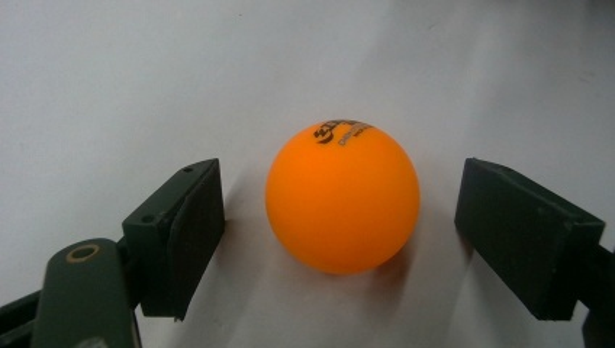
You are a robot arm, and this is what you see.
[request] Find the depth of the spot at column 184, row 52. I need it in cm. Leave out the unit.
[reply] 13.8
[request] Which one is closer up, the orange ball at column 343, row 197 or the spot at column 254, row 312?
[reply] orange ball at column 343, row 197
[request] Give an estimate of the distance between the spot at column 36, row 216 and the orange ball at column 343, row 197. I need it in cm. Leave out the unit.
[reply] 10.5
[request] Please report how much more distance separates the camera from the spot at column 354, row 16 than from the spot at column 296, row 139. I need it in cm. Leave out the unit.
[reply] 7.2
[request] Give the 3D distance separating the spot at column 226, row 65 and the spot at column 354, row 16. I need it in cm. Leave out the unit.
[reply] 6.4
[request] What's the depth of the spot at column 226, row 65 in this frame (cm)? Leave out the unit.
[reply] 13.4
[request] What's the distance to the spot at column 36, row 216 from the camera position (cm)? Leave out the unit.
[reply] 10.4
